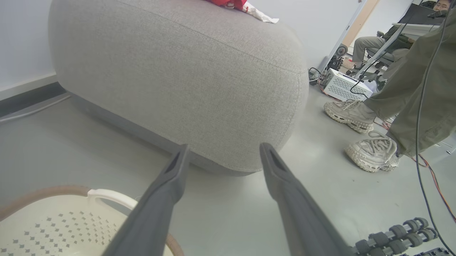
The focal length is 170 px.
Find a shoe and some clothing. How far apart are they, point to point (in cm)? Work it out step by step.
Shoe: pixel (371, 152), depth: about 68.8 cm
Clothing: pixel (396, 100), depth: about 76.4 cm
Difference in the image plane: about 29.8 cm
Depth difference = 76.4 - 68.8 = 7.6 cm
Distance = sqrt(difference in the image plane^2 + depth difference^2) = sqrt(29.8^2 + 7.6^2) = 30.8 cm
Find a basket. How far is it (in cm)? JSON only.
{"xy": [59, 222], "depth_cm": 22.5}
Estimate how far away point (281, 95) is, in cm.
28.2
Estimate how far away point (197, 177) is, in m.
0.484
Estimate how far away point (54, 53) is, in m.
0.334
